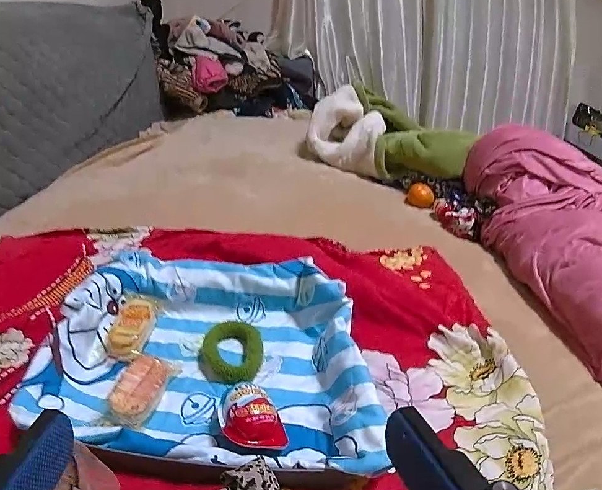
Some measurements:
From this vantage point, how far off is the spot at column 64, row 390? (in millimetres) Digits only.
303

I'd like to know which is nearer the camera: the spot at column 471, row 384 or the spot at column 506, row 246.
spot at column 471, row 384

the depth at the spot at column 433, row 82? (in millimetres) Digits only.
2329

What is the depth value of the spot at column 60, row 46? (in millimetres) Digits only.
924

